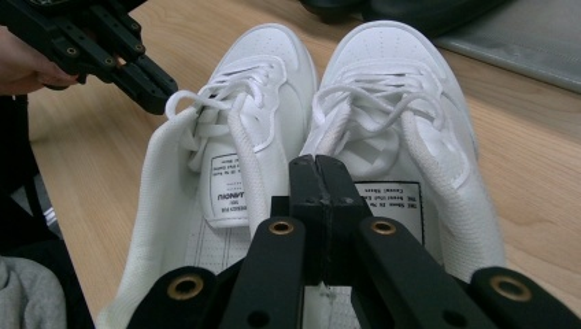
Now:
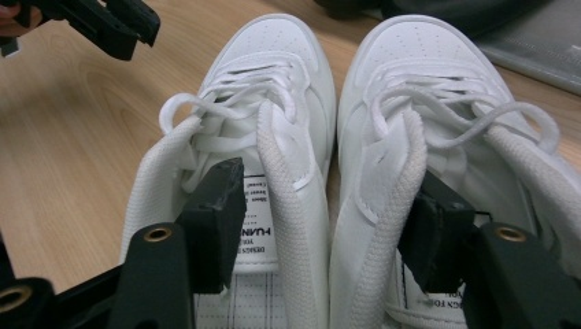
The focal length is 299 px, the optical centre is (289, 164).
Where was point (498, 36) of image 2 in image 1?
[467, 30]
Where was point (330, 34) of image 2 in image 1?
[321, 37]
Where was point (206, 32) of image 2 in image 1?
[215, 42]
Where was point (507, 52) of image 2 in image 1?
[474, 44]
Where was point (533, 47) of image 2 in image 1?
[500, 38]
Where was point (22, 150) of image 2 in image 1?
[68, 148]
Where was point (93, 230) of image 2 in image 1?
[124, 209]
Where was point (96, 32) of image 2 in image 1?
moved
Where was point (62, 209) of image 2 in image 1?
[99, 193]
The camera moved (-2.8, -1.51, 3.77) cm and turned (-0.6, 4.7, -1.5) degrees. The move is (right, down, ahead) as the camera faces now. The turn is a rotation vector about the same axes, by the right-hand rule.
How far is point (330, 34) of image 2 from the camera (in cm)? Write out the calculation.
Match in image 1: (321, 37)
Lens distortion: small
Without the rotation = (321, 37) rotated by (0.6, -4.7, 1.5) degrees = (300, 35)
Shift in x = 300 − 330 = -30 px
Pixels from centre = 300 − 289 = 11 px
Depth = (focal length × move right − pixels from centre × move ahead) ÷ shift = (299 × (-2.8) − 11 × 3.77) ÷ (-30) = (-837.2 − 41.47) ÷ (-30) = -878.67 ÷ (-30) = 29.3 cm
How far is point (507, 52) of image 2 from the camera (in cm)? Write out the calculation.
Match in image 1: (474, 44)
Lens distortion: small
Without the rotation = (474, 44) rotated by (0.6, -4.7, 1.5) degrees = (445, 50)
Shift in x = 445 − 507 = -62 px
Pixels from centre = 445 − 289 = 156 px
Depth = (focal length × move right − pixels from centre × move ahead) ÷ shift = (299 × (-2.8) − 156 × 3.77) ÷ (-62) = (-837.2 − 588.12) ÷ (-62) = -1425.32 ÷ (-62) = 23.0 cm
